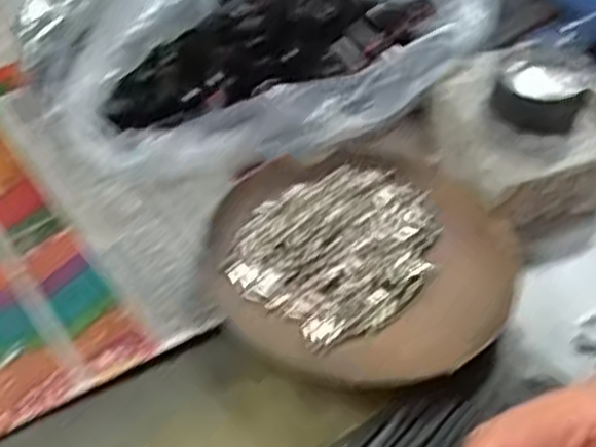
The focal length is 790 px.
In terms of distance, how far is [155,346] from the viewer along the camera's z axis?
0.284 m

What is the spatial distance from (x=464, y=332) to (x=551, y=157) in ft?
0.299

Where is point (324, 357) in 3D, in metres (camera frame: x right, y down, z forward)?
(0.009, 0.047, 0.278)

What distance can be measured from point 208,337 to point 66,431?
0.198ft

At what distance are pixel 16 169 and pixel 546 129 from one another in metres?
0.229

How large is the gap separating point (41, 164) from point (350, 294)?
0.153 metres

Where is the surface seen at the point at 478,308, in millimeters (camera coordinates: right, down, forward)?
(64, 31, 291)

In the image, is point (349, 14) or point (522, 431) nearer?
point (522, 431)

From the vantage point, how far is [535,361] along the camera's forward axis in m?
0.288

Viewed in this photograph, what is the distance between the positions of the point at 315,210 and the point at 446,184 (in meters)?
0.057

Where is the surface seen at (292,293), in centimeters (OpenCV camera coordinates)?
(-0.2, 2.6, 29.8)

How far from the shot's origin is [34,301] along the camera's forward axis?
29.6 centimetres

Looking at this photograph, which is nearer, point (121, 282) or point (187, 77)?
point (121, 282)

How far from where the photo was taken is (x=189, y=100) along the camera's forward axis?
1.196ft

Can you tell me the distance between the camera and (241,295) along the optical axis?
294mm

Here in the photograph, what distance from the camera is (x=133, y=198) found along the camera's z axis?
0.332m

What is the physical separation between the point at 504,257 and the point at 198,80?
15.8 centimetres

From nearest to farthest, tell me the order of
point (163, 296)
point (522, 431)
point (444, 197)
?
point (522, 431), point (163, 296), point (444, 197)

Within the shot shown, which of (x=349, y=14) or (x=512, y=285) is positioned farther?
(x=349, y=14)

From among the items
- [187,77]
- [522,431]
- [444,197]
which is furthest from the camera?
[187,77]

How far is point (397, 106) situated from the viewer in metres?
0.359

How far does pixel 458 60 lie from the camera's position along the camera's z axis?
37.2 cm

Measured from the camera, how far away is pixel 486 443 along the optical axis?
8.09 inches
